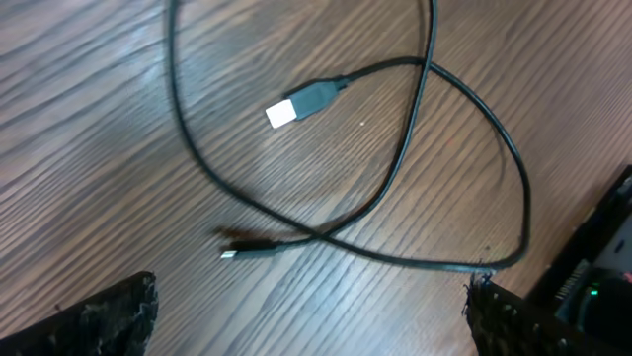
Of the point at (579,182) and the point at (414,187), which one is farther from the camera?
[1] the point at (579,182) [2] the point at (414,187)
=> [1]
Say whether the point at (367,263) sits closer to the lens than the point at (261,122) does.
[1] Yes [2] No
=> [2]
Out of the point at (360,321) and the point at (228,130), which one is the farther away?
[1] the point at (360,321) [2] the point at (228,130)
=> [1]
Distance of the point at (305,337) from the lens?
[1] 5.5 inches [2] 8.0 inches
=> [2]
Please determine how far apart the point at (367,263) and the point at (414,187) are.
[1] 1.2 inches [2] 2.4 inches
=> [2]
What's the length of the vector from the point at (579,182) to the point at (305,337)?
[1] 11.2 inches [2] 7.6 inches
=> [1]
